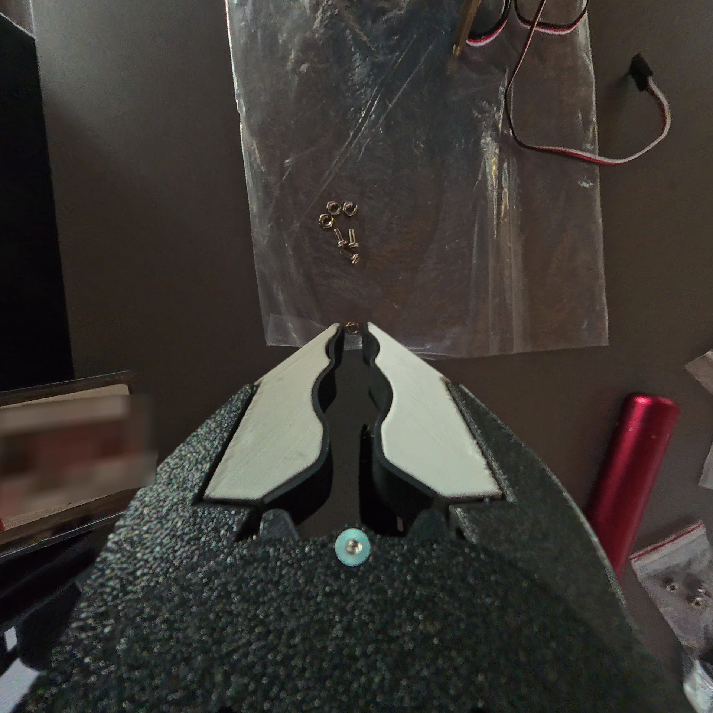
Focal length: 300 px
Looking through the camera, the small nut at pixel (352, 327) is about 15.6 centimetres away.
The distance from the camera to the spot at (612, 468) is 14.5 centimetres.
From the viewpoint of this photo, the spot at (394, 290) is 15.5 centimetres away.
